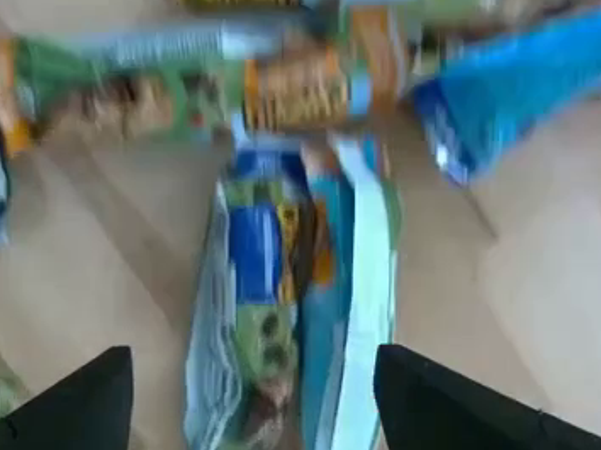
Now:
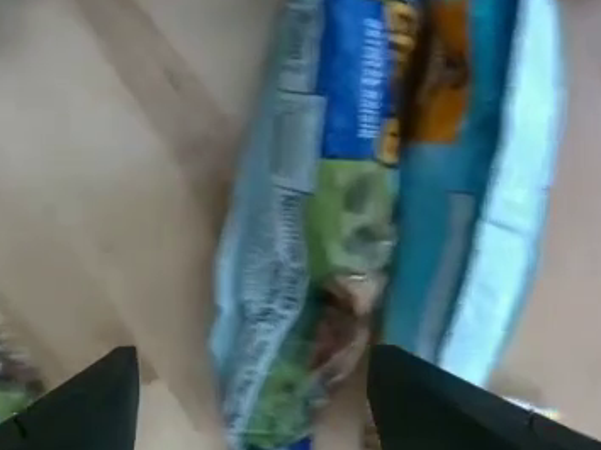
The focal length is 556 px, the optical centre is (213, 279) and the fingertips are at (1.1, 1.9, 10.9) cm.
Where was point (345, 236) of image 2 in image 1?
[262, 353]
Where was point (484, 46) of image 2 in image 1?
[338, 228]
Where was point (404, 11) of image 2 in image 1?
[290, 208]
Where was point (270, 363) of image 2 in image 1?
[220, 440]
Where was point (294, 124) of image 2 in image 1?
[224, 281]
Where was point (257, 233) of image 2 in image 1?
[209, 349]
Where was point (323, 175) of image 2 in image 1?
[243, 314]
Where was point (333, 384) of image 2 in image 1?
out of view
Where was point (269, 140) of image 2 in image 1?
[211, 289]
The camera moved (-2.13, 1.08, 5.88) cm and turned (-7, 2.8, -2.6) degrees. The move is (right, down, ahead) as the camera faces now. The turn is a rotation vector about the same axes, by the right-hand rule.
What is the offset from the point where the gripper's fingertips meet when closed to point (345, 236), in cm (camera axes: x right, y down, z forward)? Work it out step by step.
Same point in image 1: (262, 353)
Lens distortion: small
With the camera's turn undone = (262, 353) rotated by (7, -2.8, 2.6) degrees = (233, 286)
Shift in x = 233 - 345 = -112 px
Pixels from centre = 233 - 213 = 20 px
Depth = (focal length * move right - pixels from centre * move ahead) / shift = (556 * (-2.13) - 20 * 5.88) / (-112) = (-1184.28 - 117.6) / (-112) = -1301.88 / (-112) = 11.6 cm
Right of the camera = (x - centre x) * depth / focal length = (345 - 213) * 11.6 / 556 = 2.8 cm
Down from the camera = (y - centre y) * depth / focal length = (236 - 279) * 11.6 / 556 = -0.9 cm
Offset = (right, down, depth) - fingertips = (2.8, -0.9, 11.6) - (1.1, 1.9, 10.9) = (1.7, -2.8, 0.7) cm
Between the fingers? no
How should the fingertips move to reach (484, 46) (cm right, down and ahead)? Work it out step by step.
Same point in image 1: (338, 228)
Lens distortion: small
With the camera's turn undone = (338, 228) rotated by (7, -2.8, 2.6) degrees = (315, 164)
Shift in x = 315 - 484 = -169 px
Pixels from centre = 315 - 213 = 102 px
Depth = (focal length * move right - pixels from centre * move ahead) / shift = (556 * (-2.13) - 102 * 5.88) / (-169) = (-1184.28 - 599.76) / (-169) = -1784.04 / (-169) = 10.6 cm
Right of the camera = (x - centre x) * depth / focal length = (484 - 213) * 10.6 / 556 = 5.2 cm
Down from the camera = (y - centre y) * depth / focal length = (46 - 279) * 10.6 / 556 = -4.4 cm
Offset = (right, down, depth) - fingertips = (5.2, -4.4, 10.6) - (1.1, 1.9, 10.9) = (4.1, -6.3, -0.3) cm
Between the fingers? no
